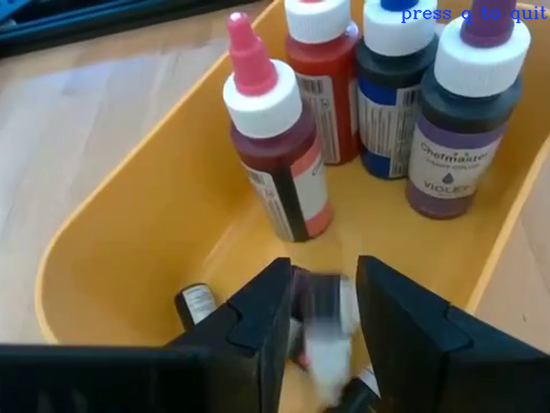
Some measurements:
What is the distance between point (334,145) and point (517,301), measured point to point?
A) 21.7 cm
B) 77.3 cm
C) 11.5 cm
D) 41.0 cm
C
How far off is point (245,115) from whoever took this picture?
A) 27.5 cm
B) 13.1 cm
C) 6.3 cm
B
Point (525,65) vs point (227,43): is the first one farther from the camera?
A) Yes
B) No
B
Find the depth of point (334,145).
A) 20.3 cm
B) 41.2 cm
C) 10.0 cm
A
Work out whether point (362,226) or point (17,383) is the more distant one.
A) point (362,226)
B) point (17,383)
A
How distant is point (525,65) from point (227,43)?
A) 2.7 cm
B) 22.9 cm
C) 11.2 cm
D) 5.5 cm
B
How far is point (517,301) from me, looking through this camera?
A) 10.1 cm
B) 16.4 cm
B
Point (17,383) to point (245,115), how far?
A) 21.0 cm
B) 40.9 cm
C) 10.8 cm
C
